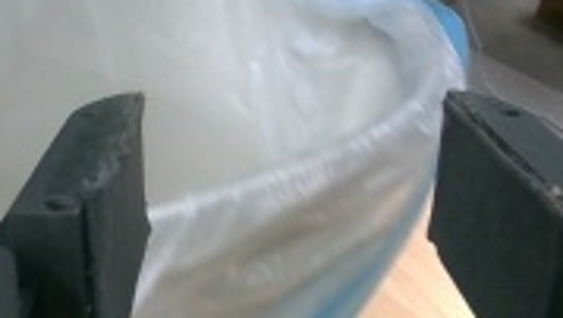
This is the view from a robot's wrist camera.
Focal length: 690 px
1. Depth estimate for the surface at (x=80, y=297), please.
2.9in or so.
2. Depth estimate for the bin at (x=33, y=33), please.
12.0in or so.
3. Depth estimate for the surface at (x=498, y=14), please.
79.4in or so.
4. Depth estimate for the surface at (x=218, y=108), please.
14.1in or so.
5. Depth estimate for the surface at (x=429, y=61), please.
8.6in or so.
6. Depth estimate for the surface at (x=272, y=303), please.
7.9in or so.
